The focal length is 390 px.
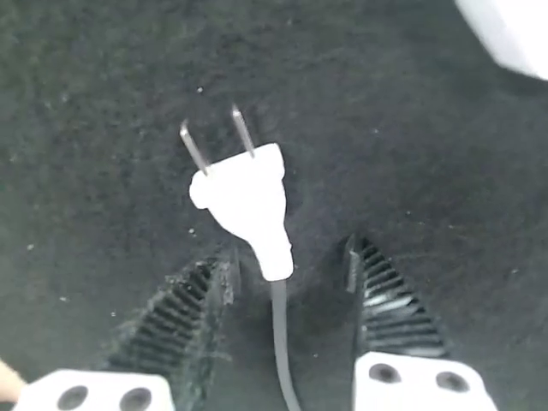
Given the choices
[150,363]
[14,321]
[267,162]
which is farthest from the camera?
[14,321]

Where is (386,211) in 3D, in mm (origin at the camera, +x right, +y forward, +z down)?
(33, 108, 3)

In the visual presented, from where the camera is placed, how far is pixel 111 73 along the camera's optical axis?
91 millimetres

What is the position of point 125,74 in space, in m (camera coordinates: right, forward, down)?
(-0.034, 0.091, -0.030)

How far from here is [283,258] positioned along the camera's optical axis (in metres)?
0.113

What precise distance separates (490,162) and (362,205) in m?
0.034

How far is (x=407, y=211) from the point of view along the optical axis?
0.109 meters

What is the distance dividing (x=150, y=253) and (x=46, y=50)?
0.058 metres

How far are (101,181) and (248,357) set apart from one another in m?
0.076

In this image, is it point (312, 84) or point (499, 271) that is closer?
point (312, 84)

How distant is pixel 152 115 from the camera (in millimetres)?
96

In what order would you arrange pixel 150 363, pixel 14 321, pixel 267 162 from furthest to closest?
pixel 14 321 > pixel 267 162 > pixel 150 363

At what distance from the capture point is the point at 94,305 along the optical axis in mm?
122

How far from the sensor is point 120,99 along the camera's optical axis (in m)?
0.094

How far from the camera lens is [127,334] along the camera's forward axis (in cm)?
8.5

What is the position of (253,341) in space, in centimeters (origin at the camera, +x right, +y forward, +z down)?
(-0.5, 13.0, 4.7)

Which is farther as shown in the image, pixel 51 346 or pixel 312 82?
pixel 51 346

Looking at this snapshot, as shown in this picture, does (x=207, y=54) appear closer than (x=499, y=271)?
Yes

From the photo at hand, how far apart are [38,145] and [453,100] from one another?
0.341ft

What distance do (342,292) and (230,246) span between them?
38 mm

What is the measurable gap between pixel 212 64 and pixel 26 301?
94 millimetres

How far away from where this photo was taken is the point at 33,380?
13.8 centimetres

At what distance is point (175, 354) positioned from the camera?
0.082 m
